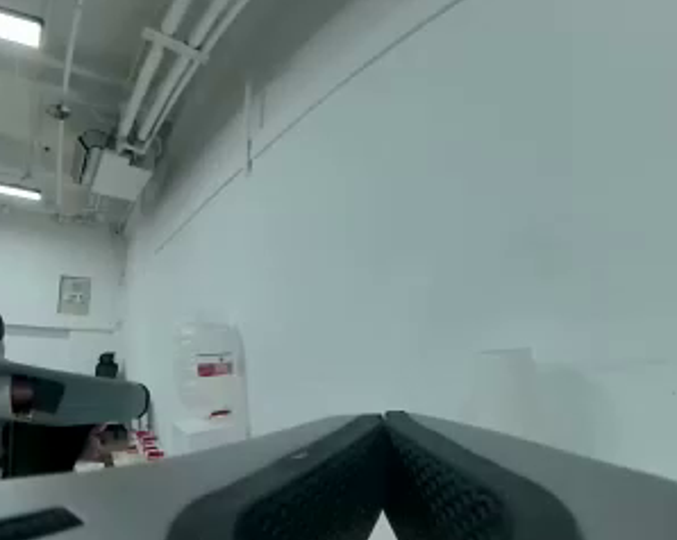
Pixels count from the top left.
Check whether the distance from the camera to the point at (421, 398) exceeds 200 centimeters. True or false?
false
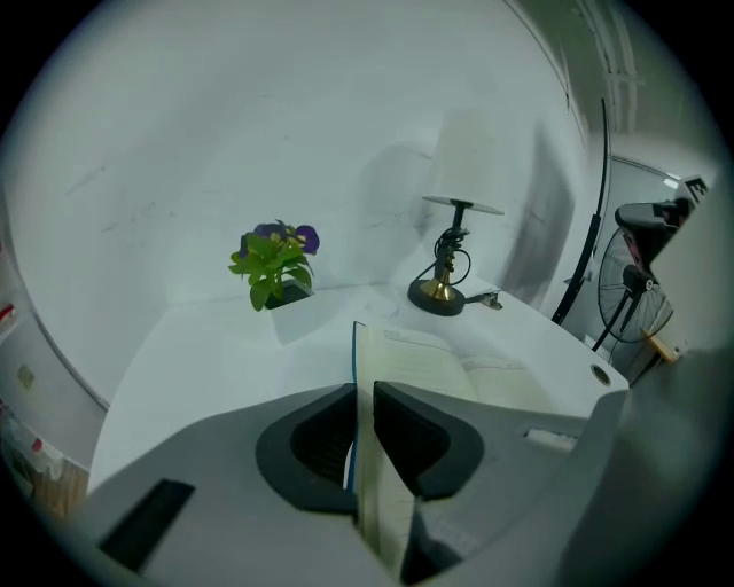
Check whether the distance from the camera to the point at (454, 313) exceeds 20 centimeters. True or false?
true
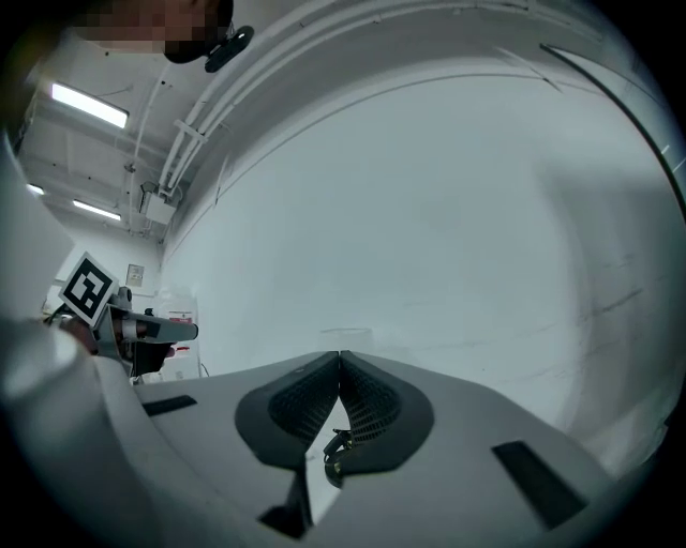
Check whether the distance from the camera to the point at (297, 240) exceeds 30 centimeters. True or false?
true
